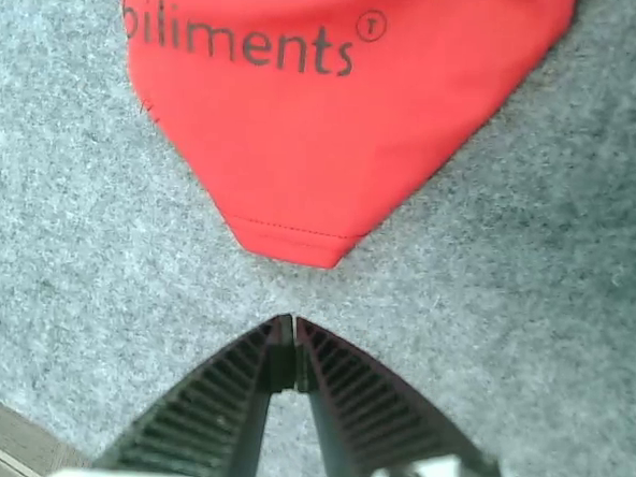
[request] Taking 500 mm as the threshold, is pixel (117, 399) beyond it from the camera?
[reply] No.
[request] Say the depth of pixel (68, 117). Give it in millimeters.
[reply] ~244 mm.
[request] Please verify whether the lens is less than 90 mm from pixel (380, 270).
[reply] No.
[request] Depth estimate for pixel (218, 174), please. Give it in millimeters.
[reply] ~203 mm.
